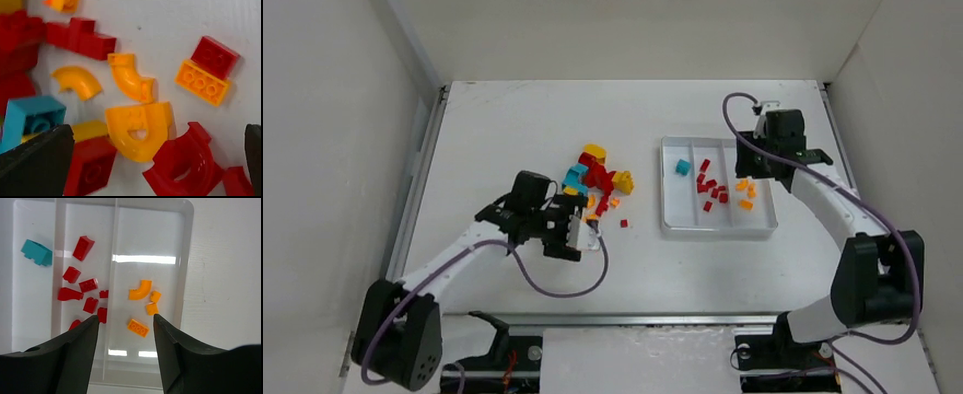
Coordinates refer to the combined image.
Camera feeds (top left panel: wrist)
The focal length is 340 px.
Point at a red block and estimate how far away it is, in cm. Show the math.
Position in the image: (216, 54)
Edge pixels: (196, 47), (232, 68)
Apparent size = √((232 - 196)² + (68 - 47)²) = 42 px
Actual size ≈ 2.5 cm
Depth = focal length · actual size / apparent size = 340 · 2.5 / 42 = 20.2 cm
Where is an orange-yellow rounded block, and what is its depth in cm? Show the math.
Position in the image: (142, 130)
Edge pixels: (137, 105), (144, 163)
Apparent size = √((144 - 137)² + (163 - 105)²) = 58 px
Actual size ≈ 4.0 cm
Depth = focal length · actual size / apparent size = 340 · 4.0 / 58 = 23.4 cm
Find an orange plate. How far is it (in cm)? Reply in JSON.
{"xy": [201, 80], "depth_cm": 20.4}
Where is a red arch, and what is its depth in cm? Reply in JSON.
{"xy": [184, 163], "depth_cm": 21.2}
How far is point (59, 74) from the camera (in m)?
0.25
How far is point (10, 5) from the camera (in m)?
0.25
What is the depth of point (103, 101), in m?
0.25
